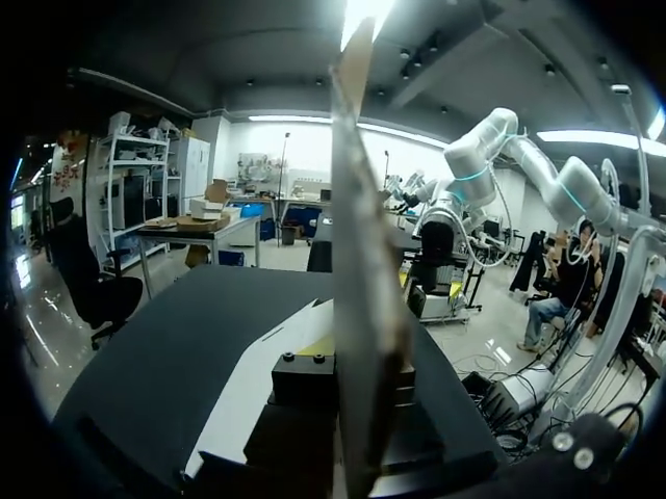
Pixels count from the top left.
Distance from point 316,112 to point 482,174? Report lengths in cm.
428.0 cm
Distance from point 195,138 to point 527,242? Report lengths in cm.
774.6 cm
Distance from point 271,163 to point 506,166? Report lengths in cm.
562.4 cm
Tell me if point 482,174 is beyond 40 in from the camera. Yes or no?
No
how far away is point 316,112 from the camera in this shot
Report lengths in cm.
367.0 cm
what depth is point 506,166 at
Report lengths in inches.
155.5 in
